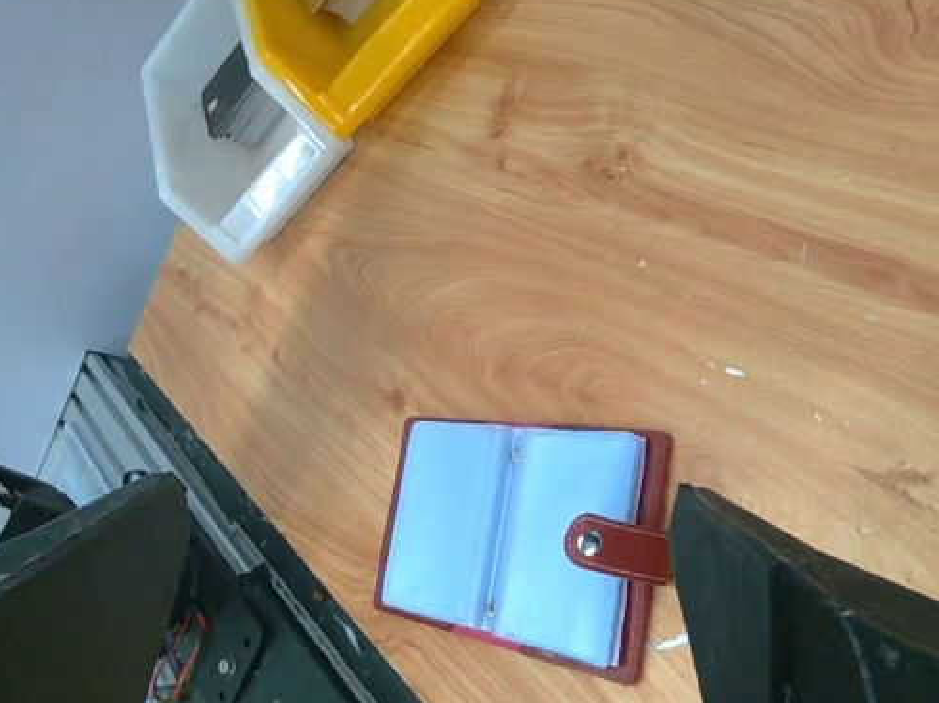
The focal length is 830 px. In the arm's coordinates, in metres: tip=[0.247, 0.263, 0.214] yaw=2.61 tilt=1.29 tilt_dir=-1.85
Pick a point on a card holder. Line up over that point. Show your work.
Card holder: at (619, 550)
Spot straight below the gripper: (822, 576)
Error right in the image ≈ -0.065 m
Error up in the image ≈ 0.013 m
Image right, in the arm's axes = (cos(yaw), sin(yaw)) = (cos(2.61), sin(2.61)) = (-0.862, 0.507)
Image up, in the arm's axes = (-sin(yaw), cos(yaw)) = (-0.507, -0.862)
Move = error right · image right + error up · image up = -0.065 · (-0.862, 0.507) + 0.013 · (-0.507, -0.862) = (0.049, -0.044) m
Target = tip + move = (0.247, 0.263) + (0.049, -0.044) = (0.296, 0.219) m
Distance to move = √(0.049² + (-0.044)²) = 0.066 m
Lined up before the move (within 0.02 m)? 0.066 ≥ 0.02, so no
